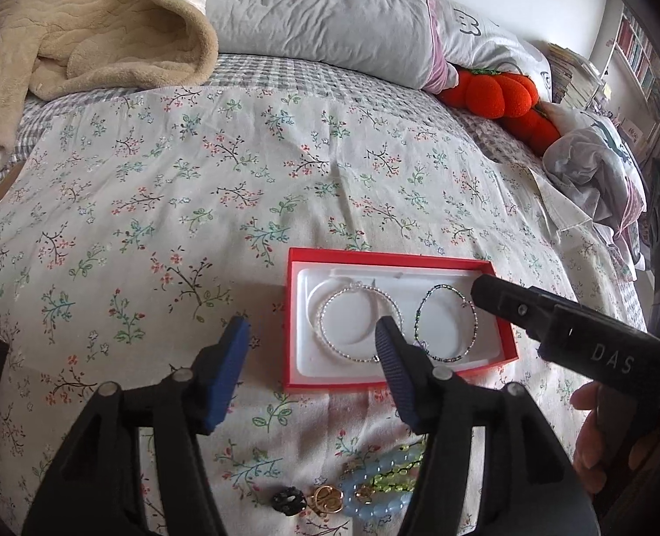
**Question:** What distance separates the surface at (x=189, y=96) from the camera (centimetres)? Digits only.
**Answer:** 28.5

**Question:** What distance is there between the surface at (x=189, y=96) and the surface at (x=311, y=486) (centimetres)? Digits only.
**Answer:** 45.9

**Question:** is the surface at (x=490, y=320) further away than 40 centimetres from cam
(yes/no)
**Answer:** no

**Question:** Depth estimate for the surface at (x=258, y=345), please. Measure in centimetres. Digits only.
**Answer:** 19.2

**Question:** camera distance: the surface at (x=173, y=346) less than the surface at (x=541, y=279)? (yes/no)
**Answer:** yes

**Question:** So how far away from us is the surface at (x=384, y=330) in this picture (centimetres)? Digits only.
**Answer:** 10.7

